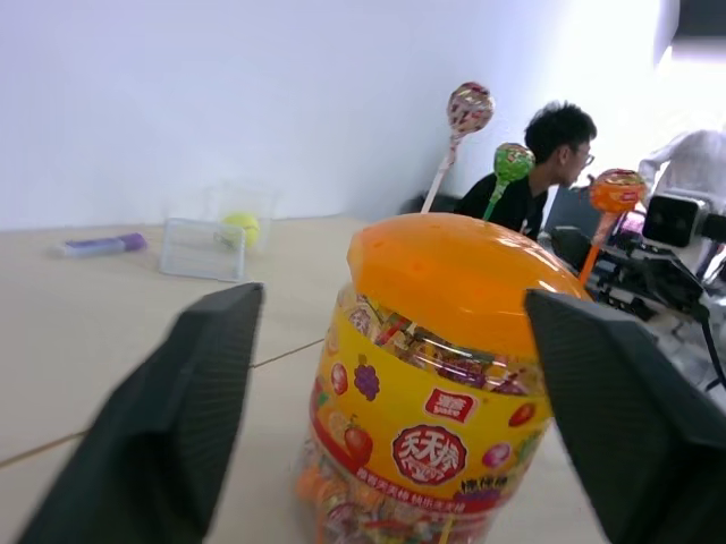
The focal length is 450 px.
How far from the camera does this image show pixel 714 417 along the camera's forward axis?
6.2cm

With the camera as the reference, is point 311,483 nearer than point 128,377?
No

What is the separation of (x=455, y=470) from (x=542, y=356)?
0.122m

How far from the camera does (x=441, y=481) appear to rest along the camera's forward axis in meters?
0.200

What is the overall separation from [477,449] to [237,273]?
0.449 metres

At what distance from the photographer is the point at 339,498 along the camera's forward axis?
227mm

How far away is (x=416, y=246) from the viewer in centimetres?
20.2

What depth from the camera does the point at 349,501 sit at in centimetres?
22.4

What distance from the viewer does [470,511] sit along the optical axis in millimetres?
207

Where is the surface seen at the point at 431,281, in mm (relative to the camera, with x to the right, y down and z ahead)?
(29, 3, 189)

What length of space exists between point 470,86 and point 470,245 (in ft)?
0.404

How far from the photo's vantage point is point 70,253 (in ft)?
1.635

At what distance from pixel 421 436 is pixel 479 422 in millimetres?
26

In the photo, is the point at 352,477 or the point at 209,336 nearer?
the point at 209,336

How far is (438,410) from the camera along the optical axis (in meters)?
0.190

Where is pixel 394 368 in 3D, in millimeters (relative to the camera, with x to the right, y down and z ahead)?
(13, 41, 194)

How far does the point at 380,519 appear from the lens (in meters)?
0.218

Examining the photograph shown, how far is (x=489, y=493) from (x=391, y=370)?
0.247ft

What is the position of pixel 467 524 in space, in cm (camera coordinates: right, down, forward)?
(5.0, 11.9, 21.1)

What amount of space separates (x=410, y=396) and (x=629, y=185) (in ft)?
0.615

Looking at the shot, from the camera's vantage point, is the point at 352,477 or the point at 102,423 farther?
the point at 352,477
